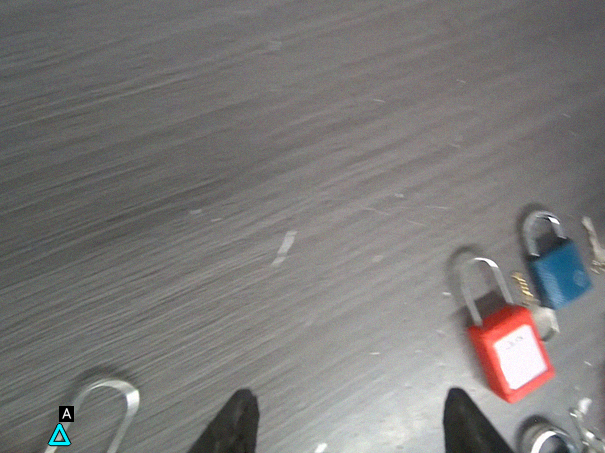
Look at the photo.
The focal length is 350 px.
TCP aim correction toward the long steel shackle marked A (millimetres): left 152, down 95
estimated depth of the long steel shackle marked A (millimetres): 186
